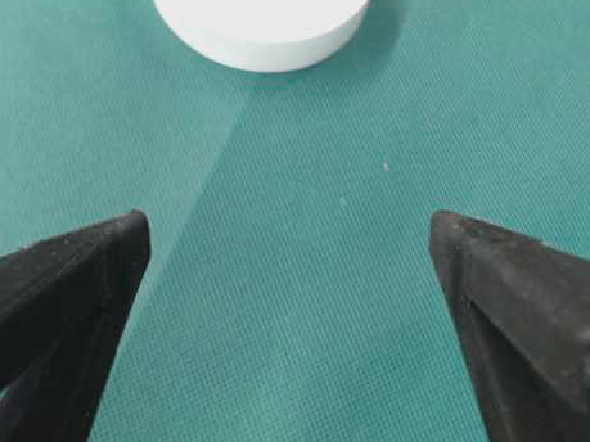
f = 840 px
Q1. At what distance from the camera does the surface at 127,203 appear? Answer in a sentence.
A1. In this image, the depth of the surface at 127,203 is roughly 25.4 cm.

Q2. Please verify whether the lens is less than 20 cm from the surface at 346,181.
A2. no

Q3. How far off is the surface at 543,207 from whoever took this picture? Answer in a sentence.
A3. The estimated depth of the surface at 543,207 from the camera is 27.1 cm.

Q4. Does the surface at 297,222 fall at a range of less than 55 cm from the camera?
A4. yes

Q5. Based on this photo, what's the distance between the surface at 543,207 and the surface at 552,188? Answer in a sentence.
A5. The straight-line distance between the surface at 543,207 and the surface at 552,188 is 0.8 cm.

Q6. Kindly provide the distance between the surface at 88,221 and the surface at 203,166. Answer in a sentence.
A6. Measured point to point, the surface at 88,221 and the surface at 203,166 are 3.9 cm apart.

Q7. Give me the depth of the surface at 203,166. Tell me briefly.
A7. The depth at the surface at 203,166 is 26.1 cm.

